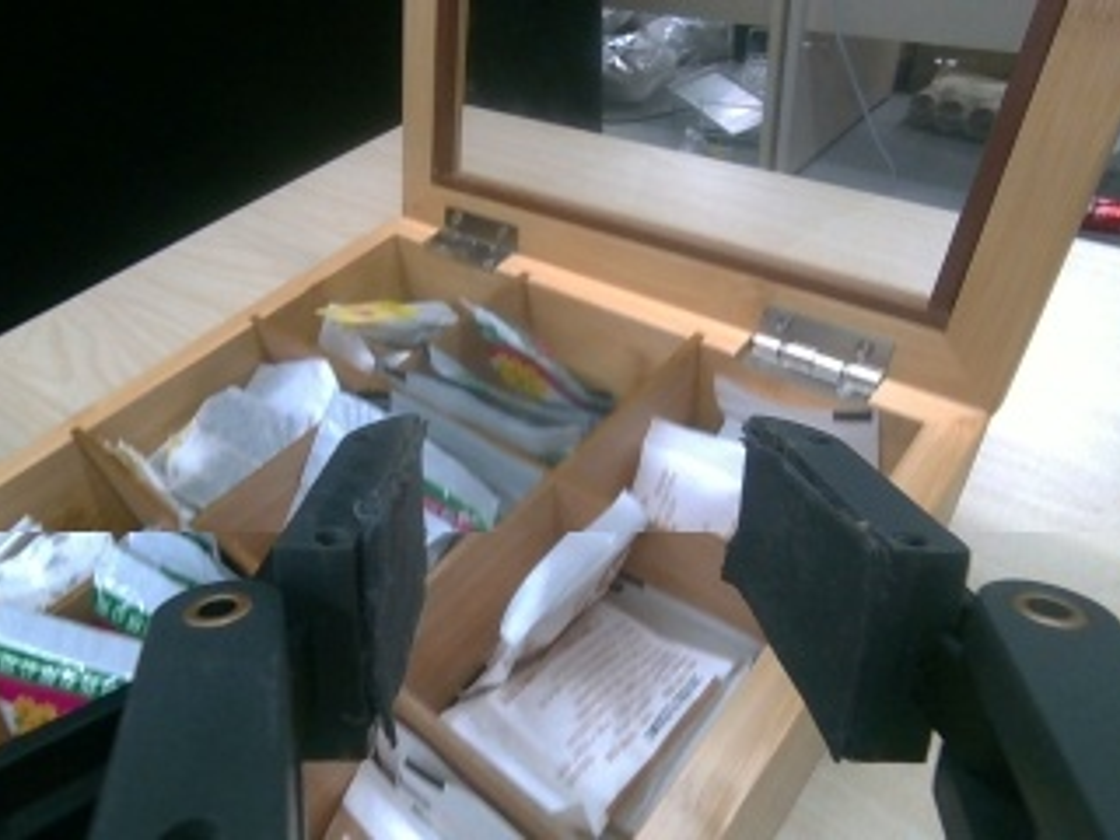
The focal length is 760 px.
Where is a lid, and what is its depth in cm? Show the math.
Pixel: (740, 239)
Edge pixels: (407, 204), (1086, 204)
Apparent size = 1086 - 407 = 679 px
Real size ≈ 22.5 cm
Depth = focal length × real size / apparent size = 760 × 22.5 / 679 = 25.2 cm
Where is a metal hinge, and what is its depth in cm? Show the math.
Pixel: (831, 358)
Edge pixels: (757, 333), (883, 375)
Apparent size = √((883 - 757)² + (375 - 333)²) = 133 px
Real size ≈ 3.7 cm
Depth = focal length × real size / apparent size = 760 × 3.7 / 133 = 21.1 cm
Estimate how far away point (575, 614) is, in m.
0.201
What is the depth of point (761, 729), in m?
0.143
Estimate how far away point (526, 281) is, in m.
0.268
